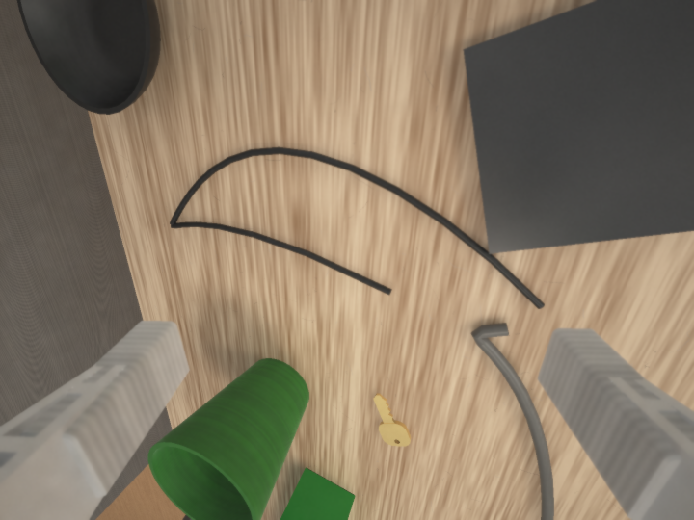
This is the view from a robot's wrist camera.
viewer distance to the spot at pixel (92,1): 177 mm
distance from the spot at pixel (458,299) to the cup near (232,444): 146 mm
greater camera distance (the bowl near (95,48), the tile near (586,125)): the bowl
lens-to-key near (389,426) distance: 222 mm
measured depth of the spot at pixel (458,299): 172 mm
